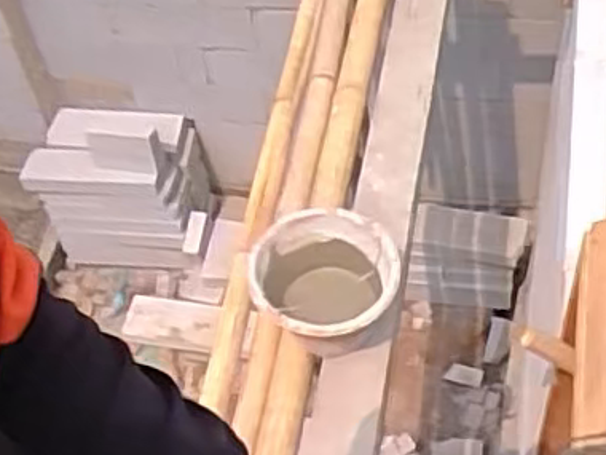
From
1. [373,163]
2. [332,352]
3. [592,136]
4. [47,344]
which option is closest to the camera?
[47,344]

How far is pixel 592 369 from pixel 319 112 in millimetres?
947

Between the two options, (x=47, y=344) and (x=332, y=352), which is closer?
(x=47, y=344)

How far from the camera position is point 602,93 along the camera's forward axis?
6.968 ft

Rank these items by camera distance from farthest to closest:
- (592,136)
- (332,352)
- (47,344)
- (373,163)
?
(592,136)
(373,163)
(332,352)
(47,344)

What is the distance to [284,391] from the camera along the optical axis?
1.64 metres

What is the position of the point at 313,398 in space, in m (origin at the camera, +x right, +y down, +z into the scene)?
(0.018, 0.297, 1.620)

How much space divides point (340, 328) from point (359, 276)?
0.10m

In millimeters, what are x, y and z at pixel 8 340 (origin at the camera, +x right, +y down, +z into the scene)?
(-133, 52, 430)

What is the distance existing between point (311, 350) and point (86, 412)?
1189mm

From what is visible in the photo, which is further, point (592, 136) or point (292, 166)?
point (592, 136)

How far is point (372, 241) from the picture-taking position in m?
1.58

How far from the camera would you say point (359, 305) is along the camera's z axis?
1518 mm

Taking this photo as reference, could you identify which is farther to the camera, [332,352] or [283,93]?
[283,93]

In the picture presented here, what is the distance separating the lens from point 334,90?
201.7 centimetres

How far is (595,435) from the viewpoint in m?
1.17

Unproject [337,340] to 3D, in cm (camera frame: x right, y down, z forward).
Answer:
(5.8, 19.0, 156.6)

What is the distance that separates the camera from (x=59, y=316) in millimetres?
463

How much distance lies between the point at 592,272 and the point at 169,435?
3.420ft

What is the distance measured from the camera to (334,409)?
161.3 centimetres

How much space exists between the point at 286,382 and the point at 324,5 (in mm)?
917

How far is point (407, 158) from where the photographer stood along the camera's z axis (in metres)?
1.91

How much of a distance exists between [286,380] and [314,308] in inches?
6.87
